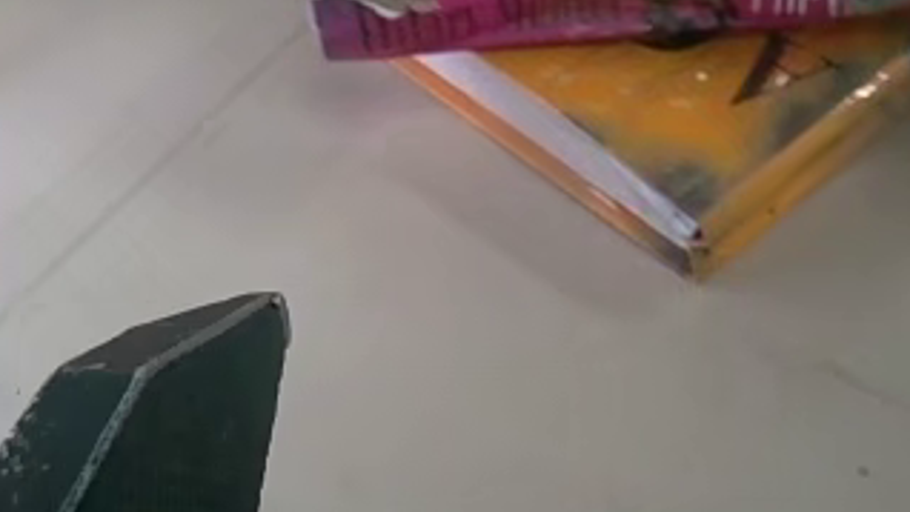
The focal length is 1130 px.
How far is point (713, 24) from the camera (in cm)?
24.1
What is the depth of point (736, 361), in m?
0.23
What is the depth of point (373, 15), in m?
0.24
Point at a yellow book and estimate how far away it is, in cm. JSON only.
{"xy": [728, 133], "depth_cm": 23.8}
